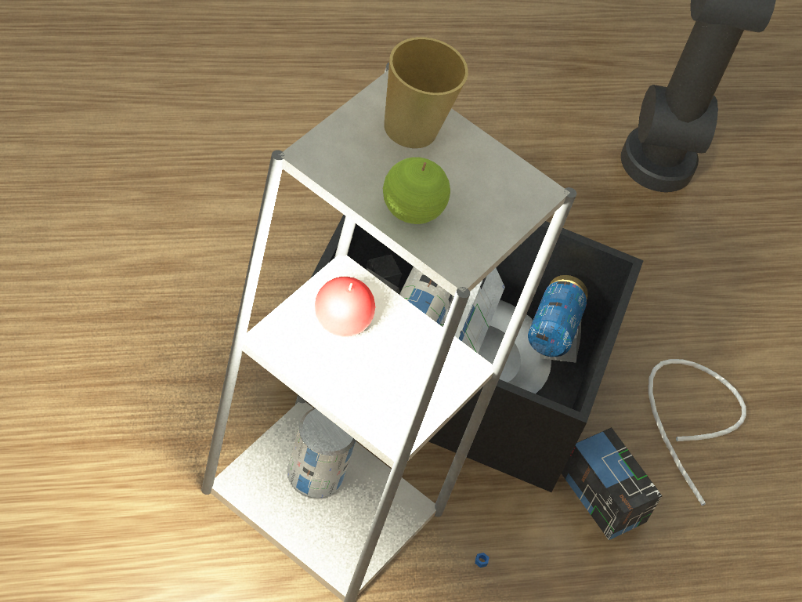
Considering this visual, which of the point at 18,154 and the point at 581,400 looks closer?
the point at 581,400

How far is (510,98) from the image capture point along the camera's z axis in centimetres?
282.6

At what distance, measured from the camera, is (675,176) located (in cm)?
274.2

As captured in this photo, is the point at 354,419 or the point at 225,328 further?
the point at 225,328

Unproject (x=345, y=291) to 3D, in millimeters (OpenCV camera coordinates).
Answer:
(-63, -10, 2011)

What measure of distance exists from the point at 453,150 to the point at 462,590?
68.1cm

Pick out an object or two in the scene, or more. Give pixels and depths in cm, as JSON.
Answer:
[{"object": "box", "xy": [611, 484], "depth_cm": 232.1}]

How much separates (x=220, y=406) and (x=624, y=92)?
3.513ft

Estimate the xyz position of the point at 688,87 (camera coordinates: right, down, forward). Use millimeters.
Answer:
(427, -317, 2624)

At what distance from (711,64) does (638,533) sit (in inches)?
27.68

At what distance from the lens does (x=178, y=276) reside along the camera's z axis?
97.53 inches

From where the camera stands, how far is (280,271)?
8.263 ft

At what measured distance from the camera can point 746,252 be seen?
2.72m

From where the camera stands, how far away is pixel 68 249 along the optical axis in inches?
97.14

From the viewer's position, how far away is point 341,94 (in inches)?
108.53

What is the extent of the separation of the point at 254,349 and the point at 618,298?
63.7 centimetres

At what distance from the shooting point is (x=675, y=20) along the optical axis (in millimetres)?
3022
